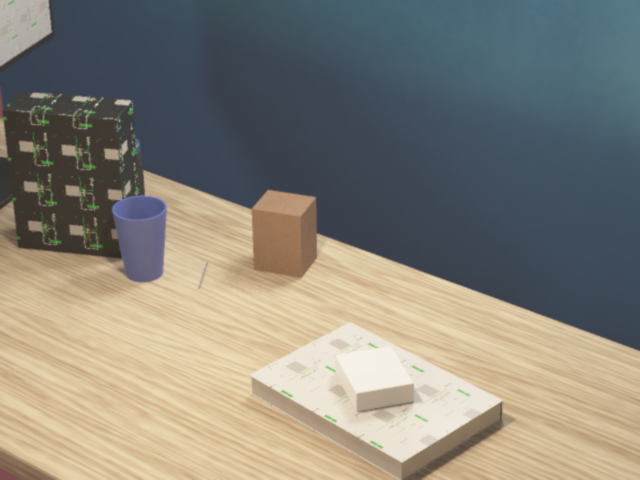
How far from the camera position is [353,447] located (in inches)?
73.89

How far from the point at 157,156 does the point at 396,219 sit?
53.3 centimetres

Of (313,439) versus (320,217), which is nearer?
(313,439)

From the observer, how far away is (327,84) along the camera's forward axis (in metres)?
2.668

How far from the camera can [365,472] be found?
1848 mm

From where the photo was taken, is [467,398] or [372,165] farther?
[372,165]

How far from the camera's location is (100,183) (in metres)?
2.237

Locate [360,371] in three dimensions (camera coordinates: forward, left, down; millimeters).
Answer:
(1932, -47, 152)

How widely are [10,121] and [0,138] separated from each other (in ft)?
1.396

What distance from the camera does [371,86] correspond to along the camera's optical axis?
261.0cm

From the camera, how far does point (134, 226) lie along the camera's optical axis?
2177 mm

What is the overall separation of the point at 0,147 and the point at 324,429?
36.91 inches

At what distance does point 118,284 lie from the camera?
2225 mm

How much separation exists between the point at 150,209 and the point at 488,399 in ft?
1.874

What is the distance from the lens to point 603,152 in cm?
237.8

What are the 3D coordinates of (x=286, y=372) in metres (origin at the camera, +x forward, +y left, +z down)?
(1.980, 0.040, 0.157)

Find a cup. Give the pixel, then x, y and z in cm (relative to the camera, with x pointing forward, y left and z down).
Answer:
[141, 236], at (218.6, 23.3, -0.5)

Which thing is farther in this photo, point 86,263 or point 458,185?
point 458,185
